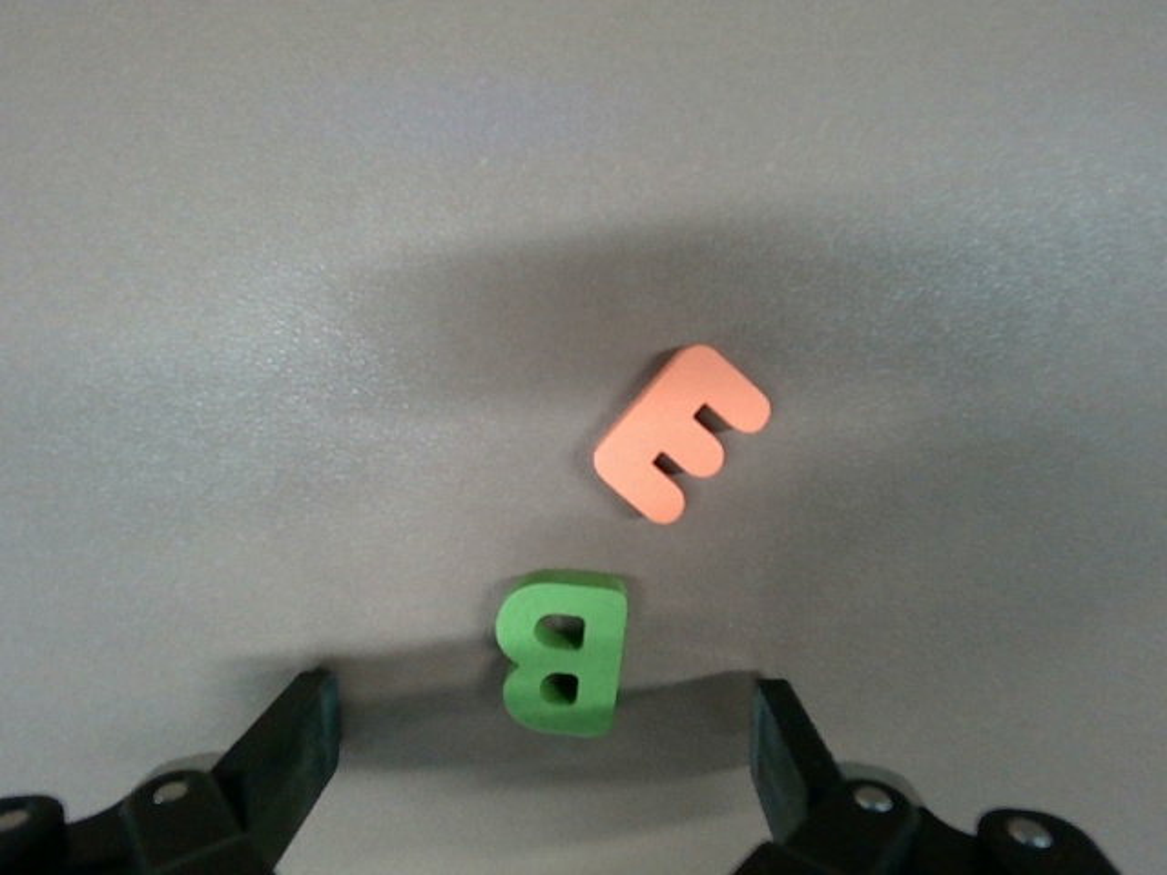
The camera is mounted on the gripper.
[request] Camera distance of the green letter?
[reply] 5.8 inches
[request] need width of the green letter
[reply] 1.0 inches
